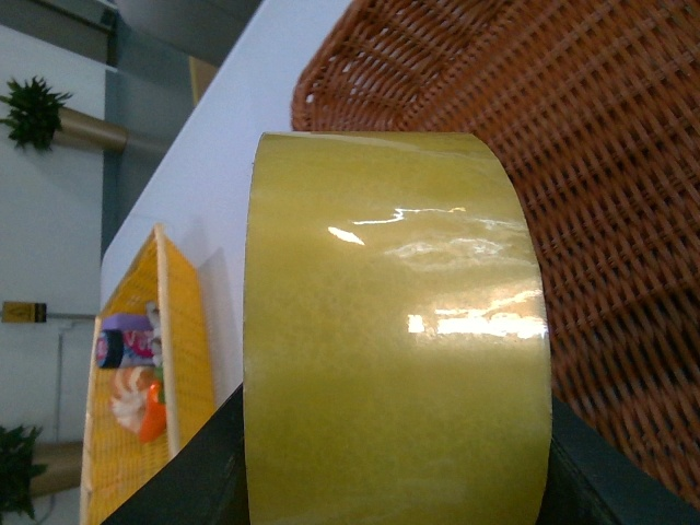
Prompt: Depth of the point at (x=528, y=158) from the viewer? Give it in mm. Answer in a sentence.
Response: The distance from the camera to the point at (x=528, y=158) is 224 mm.

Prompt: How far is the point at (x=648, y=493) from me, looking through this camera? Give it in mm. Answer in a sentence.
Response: The estimated depth of the point at (x=648, y=493) from the camera is 62 mm.

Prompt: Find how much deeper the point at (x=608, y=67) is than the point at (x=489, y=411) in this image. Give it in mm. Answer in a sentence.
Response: The depth gap between the point at (x=489, y=411) and the farther point at (x=608, y=67) is 135 mm.

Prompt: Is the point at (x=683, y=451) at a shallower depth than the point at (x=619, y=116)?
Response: yes

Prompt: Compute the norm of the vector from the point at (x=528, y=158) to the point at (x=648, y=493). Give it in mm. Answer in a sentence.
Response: The 3D distance between the point at (x=528, y=158) and the point at (x=648, y=493) comes to 191 mm.

